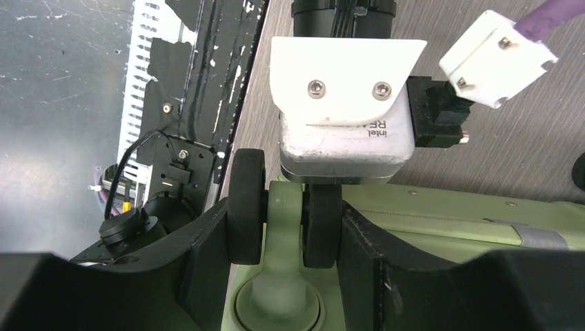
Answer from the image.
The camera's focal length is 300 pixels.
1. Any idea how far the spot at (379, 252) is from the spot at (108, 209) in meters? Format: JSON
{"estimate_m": 0.382}
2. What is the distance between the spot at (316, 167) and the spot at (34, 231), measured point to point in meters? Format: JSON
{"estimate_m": 0.485}
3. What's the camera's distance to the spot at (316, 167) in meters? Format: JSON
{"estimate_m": 0.098}
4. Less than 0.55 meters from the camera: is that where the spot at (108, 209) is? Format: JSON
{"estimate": true}
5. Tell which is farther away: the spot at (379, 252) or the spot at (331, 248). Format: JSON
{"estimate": "spot at (331, 248)"}
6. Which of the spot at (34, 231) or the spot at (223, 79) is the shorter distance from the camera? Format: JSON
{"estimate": "spot at (223, 79)"}
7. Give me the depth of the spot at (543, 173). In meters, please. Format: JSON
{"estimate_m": 0.324}
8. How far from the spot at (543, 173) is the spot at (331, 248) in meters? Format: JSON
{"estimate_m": 0.330}
